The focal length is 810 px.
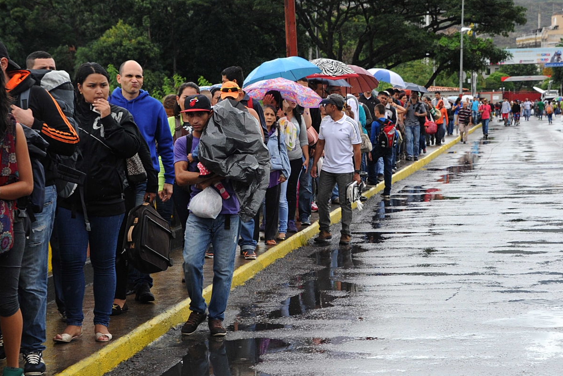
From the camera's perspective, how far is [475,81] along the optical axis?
70332mm

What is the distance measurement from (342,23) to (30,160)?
4915cm

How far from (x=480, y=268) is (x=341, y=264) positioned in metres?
1.60

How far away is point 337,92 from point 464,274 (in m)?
6.15

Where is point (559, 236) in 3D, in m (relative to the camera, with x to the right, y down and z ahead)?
(3.60, 0.63, 10.39)

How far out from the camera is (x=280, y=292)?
7894 mm

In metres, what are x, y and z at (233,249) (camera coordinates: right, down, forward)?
(-0.37, 0.48, 6.38)

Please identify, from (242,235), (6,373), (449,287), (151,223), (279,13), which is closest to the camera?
(6,373)

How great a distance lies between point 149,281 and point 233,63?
50179 millimetres

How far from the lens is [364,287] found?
7915 mm

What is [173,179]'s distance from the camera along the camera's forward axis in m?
7.12

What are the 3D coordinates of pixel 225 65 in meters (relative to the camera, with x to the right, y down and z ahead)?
(-3.86, -8.48, 56.25)

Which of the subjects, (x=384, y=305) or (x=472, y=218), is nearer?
(x=384, y=305)

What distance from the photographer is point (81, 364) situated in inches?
209

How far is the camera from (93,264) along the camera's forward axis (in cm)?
593

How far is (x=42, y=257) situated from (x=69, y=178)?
600 mm

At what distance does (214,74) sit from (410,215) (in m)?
46.7

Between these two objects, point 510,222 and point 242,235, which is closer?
point 242,235

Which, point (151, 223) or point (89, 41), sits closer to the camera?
point (151, 223)

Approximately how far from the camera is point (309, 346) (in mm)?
5906

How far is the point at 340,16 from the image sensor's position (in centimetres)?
5249

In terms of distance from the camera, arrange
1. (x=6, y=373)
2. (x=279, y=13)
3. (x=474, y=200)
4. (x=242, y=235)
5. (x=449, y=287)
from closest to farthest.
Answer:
(x=6, y=373), (x=449, y=287), (x=242, y=235), (x=474, y=200), (x=279, y=13)

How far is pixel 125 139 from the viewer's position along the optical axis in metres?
5.81
